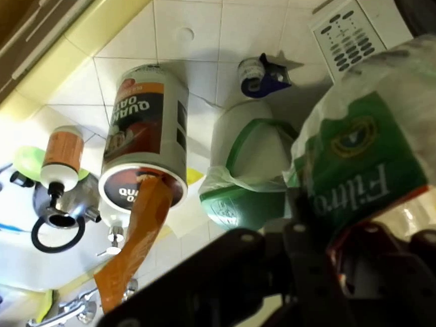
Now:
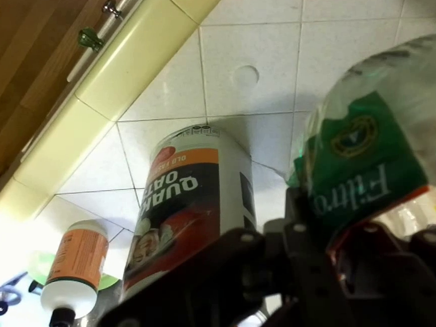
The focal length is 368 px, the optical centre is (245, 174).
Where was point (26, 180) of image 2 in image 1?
[25, 92]
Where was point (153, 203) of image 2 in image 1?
[120, 116]
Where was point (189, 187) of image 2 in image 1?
[144, 107]
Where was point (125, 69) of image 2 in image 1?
[101, 23]
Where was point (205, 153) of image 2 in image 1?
[155, 86]
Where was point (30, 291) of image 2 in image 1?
[11, 181]
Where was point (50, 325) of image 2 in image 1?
[48, 192]
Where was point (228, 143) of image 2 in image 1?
[171, 79]
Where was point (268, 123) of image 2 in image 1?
[200, 67]
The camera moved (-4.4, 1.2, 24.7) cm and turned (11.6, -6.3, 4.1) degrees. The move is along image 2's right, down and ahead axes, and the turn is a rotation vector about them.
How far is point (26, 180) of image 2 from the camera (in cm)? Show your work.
In image 1: (25, 92)
Lens distortion: small
Without the rotation = (25, 92) rotated by (-11.6, 6.3, -4.1) degrees = (78, 183)
Parallax in x = 78 − 26 = 52 px
Pixels from centre = 78 − 245 = -167 px
Depth = (focal length × move right − pixels from centre × move ahead) / parallax = (368 × (-4.4) − (-167) × 24.7) / 52 = (-1619.2 − (-4124.9)) / 52 = 2505.7 / 52 = 48.2 cm
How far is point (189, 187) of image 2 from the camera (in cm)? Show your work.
In image 1: (144, 107)
Lens distortion: small
Without the rotation = (144, 107) rotated by (-11.6, 6.3, -4.1) degrees = (186, 189)
Parallax in x = 186 − 189 = -3 px, too small to triangulate
Estimated depth ≈ 37.0 cm
